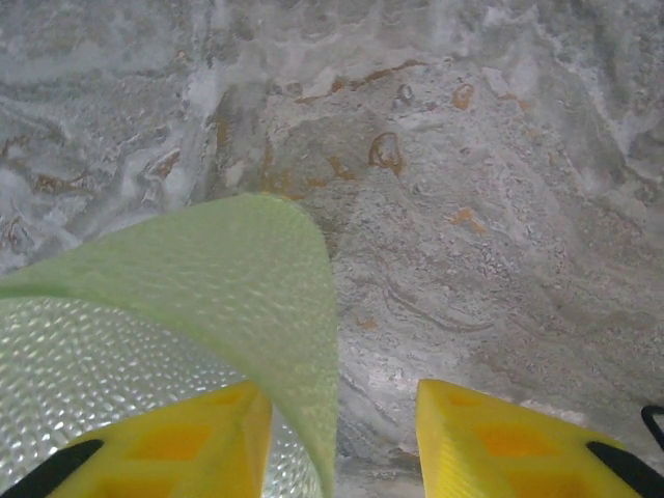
(1) Please report the distance between the lens and point (339,256). In centimeters, please. Round it. Write numbers in words.
Solution: seventeen centimetres
(2) Which is nearer in depth, point (393,397) or point (617,71)?
Solution: point (617,71)
(3) Which sits in front relative to the camera, point (465,54) or point (491,445)?
Solution: point (491,445)
(4) is the camera less than 9 centimetres away from point (568,245)
(yes/no)
Solution: no
